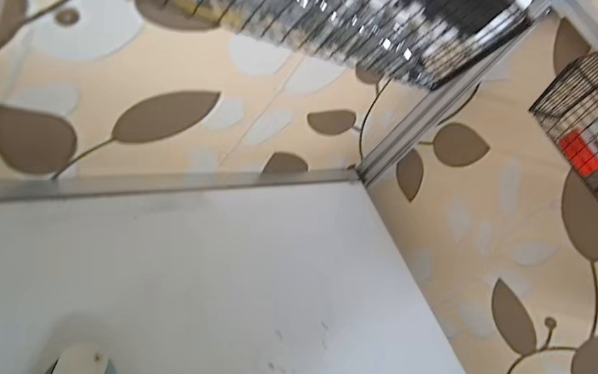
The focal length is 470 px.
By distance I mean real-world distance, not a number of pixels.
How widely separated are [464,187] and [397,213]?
14.1 cm

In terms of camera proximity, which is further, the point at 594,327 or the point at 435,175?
the point at 435,175

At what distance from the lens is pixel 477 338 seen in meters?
0.745

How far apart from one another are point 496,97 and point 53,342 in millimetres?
640

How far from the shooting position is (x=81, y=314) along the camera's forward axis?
1.421 ft

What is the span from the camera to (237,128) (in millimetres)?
589

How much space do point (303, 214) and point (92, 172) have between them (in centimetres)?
28.0

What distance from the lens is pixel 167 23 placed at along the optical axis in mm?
418

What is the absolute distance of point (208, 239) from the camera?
559 mm

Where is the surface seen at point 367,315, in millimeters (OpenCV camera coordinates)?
(96, 164, 638)

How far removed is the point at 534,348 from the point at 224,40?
598 mm

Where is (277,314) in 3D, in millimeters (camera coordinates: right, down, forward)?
(-22, 139, 552)

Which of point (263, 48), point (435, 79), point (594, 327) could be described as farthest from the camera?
point (594, 327)

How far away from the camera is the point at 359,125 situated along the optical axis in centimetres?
73.4

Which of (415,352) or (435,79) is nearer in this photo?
(435,79)

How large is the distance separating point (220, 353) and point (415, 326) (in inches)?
12.53

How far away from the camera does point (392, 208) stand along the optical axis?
2.801 feet

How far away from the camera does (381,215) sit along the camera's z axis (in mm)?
874

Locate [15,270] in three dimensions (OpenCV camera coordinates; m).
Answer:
(-0.239, 0.067, 0.425)

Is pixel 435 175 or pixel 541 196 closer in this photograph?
pixel 541 196

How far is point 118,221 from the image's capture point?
50.7 cm

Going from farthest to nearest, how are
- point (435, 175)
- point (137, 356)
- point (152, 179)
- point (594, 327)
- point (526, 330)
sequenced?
point (435, 175) → point (526, 330) → point (594, 327) → point (152, 179) → point (137, 356)

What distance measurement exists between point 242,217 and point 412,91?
32.7 centimetres
